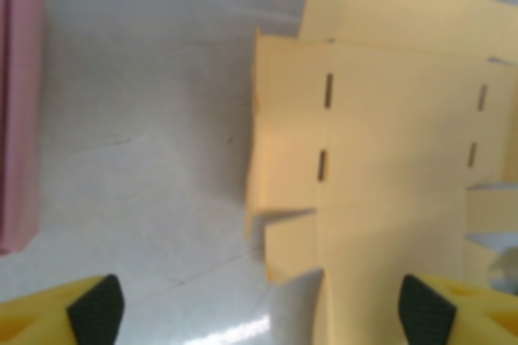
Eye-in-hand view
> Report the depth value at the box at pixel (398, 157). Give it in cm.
23.6 cm
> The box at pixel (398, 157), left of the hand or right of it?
right
